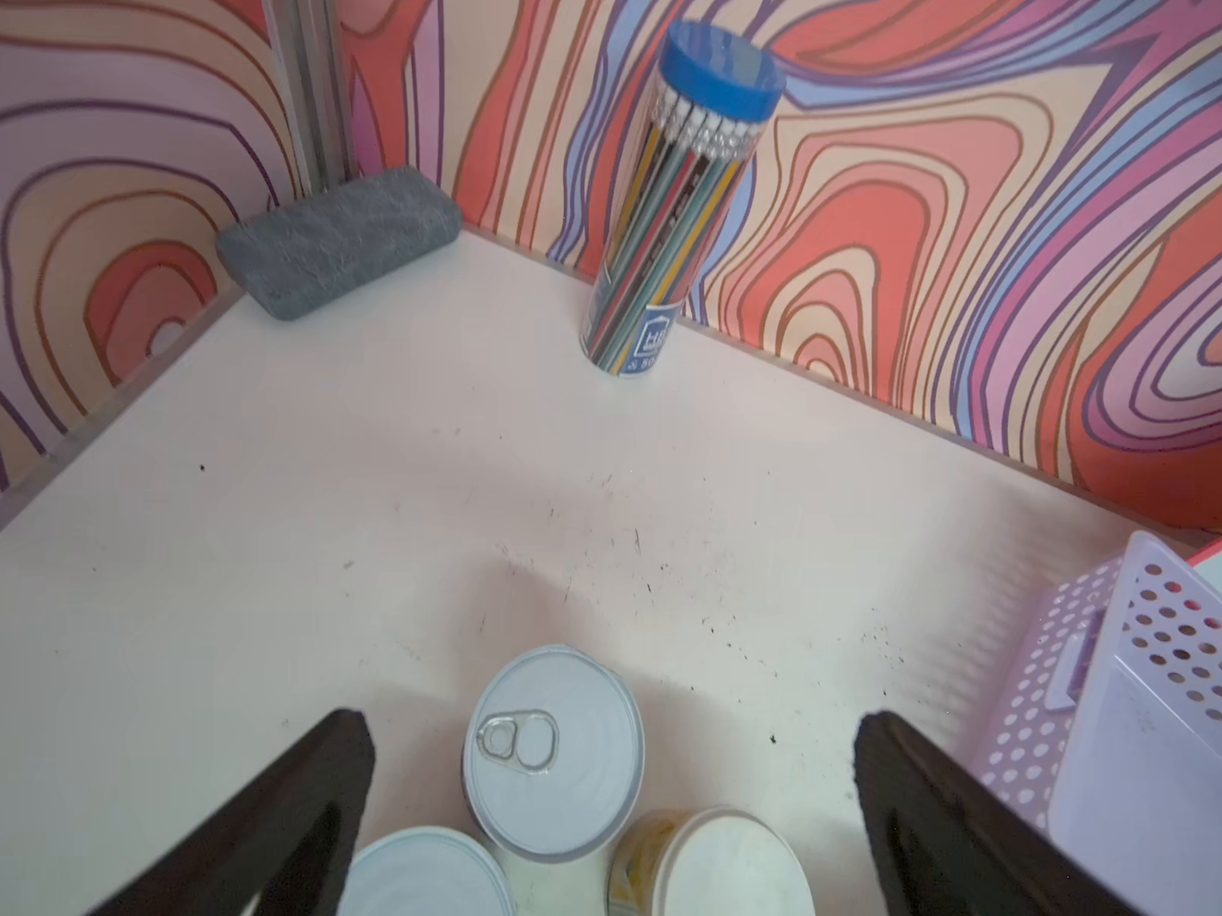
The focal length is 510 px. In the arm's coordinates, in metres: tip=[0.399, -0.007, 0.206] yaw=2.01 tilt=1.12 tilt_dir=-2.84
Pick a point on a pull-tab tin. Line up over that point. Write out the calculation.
Pull-tab tin: pixel (553, 749)
Spot straight below the gripper: (515, 800)
Offset right in the image ≈ 0.013 m
Offset up in the image ≈ 0.017 m
Image right, in the arm's axes = (cos(yaw), sin(yaw)) = (cos(2.01), sin(2.01)) = (-0.425, 0.905)
Image up, in the arm's axes = (-sin(yaw), cos(yaw)) = (-0.905, -0.425)
Move = offset right × image right + offset up × image up = 0.013 × (-0.425, 0.905) + 0.017 × (-0.905, -0.425) = (-0.021, 0.005) m
Goal = tip + move = (0.399, -0.007) + (-0.021, 0.005) = (0.378, -0.002) m
Distance to move = √((-0.021)² + 0.005²) = 0.022 m
Already lined up (within 0.02 m)? 0.022 ≥ 0.02, so no
